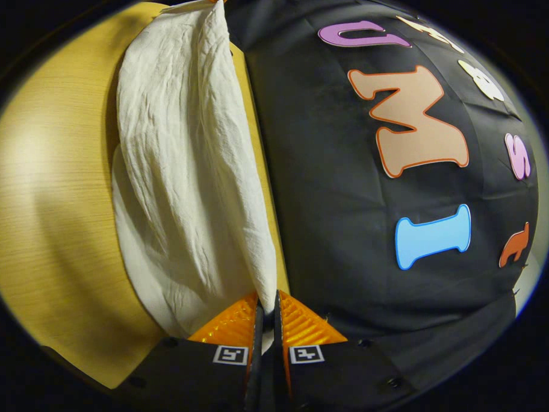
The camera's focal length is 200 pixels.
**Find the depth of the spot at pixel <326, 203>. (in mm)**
About 551mm from the camera.

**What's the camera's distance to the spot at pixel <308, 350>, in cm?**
It's about 6cm away.

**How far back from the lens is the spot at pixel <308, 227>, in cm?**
57cm from the camera.

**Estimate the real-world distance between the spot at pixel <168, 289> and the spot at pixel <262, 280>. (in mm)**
Best guess: 104mm.

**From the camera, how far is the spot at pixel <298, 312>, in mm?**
104mm, roughly.

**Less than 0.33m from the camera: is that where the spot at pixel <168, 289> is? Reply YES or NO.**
YES.

